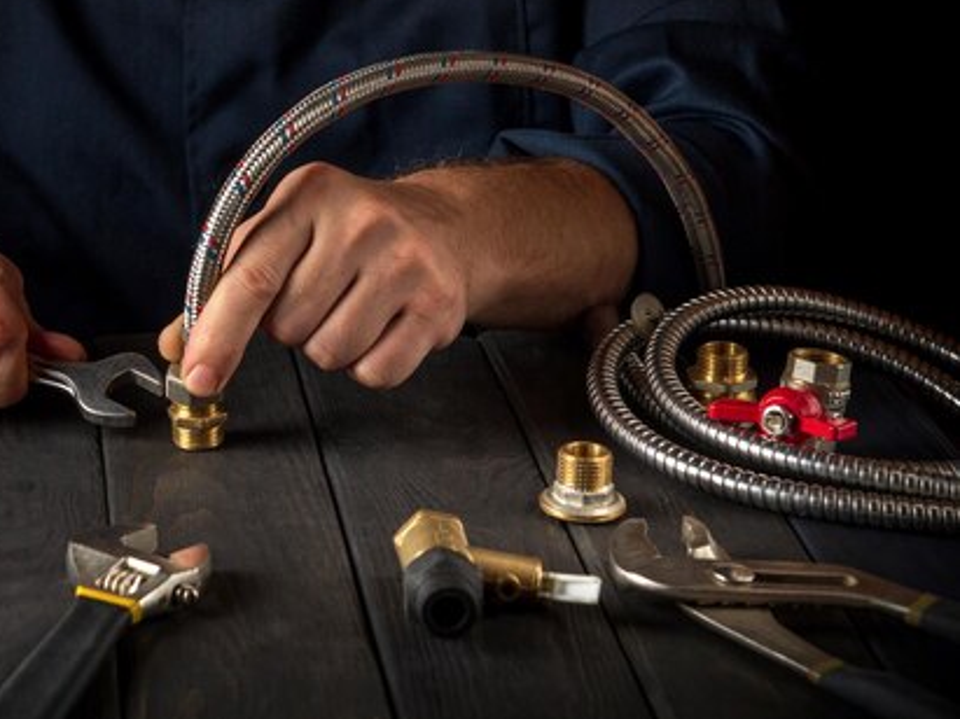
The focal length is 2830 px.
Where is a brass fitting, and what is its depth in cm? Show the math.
Position in the image: (470, 575)
Opposite edges: (398, 561), (599, 598)
Size in pixels = √((599 − 398)² + (598 − 561)²) = 204 px
Actual size ≈ 7.9 cm
Depth = focal length × actual size ÷ size in pixels = 2830 × 7.9 ÷ 204 = 109.6 cm
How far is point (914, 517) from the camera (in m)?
1.181
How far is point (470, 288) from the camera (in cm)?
136.0
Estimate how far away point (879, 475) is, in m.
1.197
